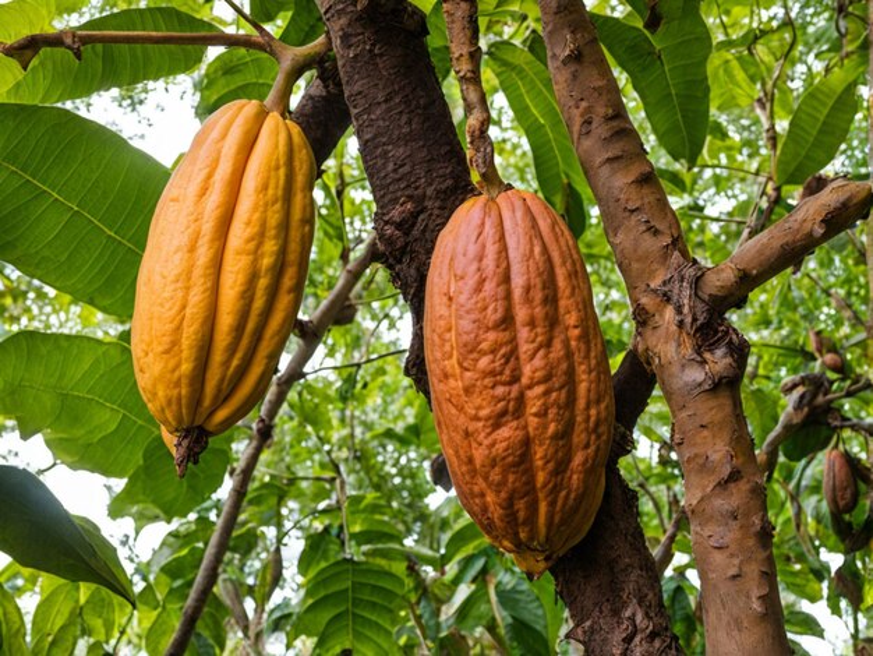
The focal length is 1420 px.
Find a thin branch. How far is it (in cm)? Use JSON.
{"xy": [356, 363], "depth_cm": 120.9}
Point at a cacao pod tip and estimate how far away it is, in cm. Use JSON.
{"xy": [190, 448], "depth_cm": 71.7}
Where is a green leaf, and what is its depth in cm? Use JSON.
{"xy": [541, 129], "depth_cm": 108.0}
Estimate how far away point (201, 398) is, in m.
0.709
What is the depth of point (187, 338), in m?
0.695
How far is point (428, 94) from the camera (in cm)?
77.3
